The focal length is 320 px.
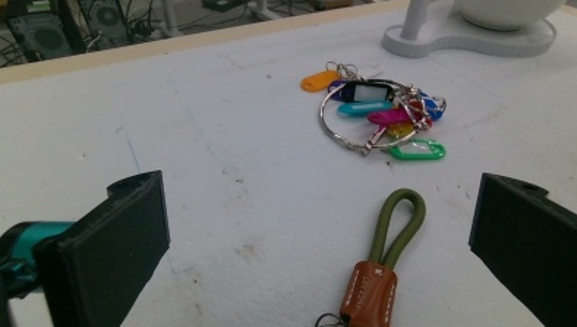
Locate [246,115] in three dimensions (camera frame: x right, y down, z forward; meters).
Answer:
(-0.036, -0.042, 0.277)

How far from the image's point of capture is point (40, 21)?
44.92 inches

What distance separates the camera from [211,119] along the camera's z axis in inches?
10.63

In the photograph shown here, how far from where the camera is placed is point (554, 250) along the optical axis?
0.226 feet

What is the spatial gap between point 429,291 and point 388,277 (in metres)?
0.029

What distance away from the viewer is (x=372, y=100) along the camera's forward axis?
0.287m

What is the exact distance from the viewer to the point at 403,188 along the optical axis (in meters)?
0.214

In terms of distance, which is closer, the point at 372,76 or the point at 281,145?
the point at 281,145

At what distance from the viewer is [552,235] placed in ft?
0.227

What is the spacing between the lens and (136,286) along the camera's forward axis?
72 mm

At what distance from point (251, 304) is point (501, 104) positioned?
0.991ft

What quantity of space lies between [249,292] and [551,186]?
232 mm

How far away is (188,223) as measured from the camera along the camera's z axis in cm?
19.5

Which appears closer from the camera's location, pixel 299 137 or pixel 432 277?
pixel 432 277

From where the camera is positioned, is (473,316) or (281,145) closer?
(473,316)

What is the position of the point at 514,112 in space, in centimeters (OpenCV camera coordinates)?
(21.6, -4.9, 30.3)

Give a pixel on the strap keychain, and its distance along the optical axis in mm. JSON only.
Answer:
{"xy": [382, 273], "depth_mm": 165}

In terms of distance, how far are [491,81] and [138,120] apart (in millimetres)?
358
